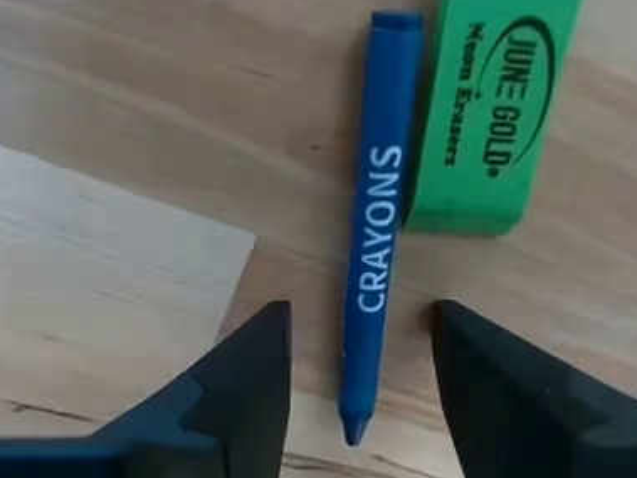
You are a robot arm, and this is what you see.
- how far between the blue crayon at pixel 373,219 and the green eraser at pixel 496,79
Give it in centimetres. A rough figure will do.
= 3
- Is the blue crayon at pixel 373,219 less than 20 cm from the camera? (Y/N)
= Y.
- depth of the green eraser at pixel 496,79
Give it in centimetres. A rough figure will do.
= 8
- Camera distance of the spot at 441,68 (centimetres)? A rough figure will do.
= 8
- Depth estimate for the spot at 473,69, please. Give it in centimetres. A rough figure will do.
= 8
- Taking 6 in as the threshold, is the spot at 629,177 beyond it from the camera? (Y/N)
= N.
